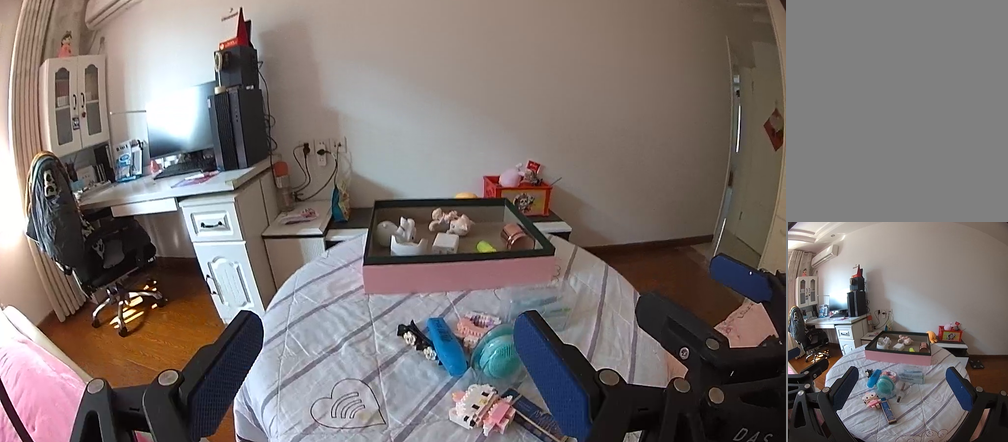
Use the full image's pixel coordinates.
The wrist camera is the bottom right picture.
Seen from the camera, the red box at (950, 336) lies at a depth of four feet.
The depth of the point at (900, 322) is five feet.
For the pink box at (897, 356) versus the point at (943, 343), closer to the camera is the pink box at (897, 356).
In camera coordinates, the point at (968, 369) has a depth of four feet.
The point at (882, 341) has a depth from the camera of two feet.
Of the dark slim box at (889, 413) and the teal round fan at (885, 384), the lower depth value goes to the dark slim box.
